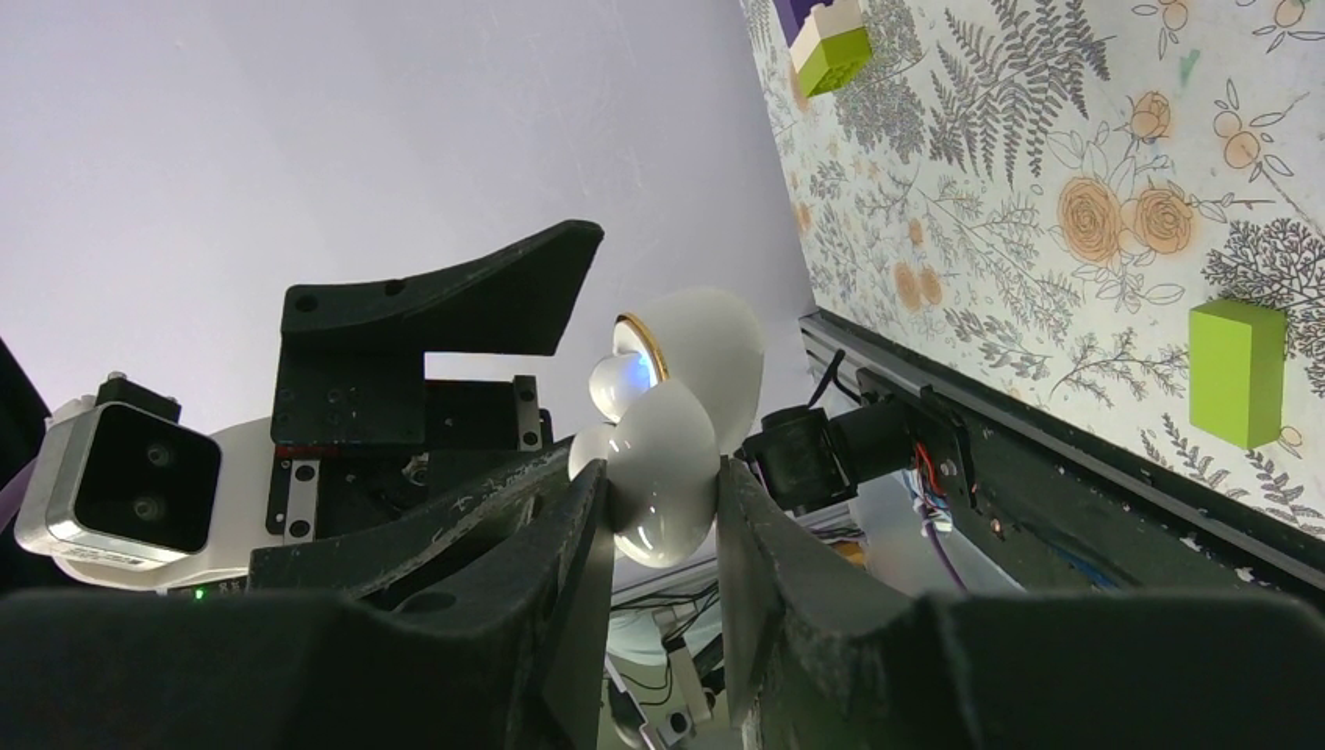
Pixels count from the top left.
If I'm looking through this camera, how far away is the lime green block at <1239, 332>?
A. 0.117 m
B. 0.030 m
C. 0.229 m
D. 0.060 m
C
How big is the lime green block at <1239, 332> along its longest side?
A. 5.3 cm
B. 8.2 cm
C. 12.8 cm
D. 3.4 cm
A
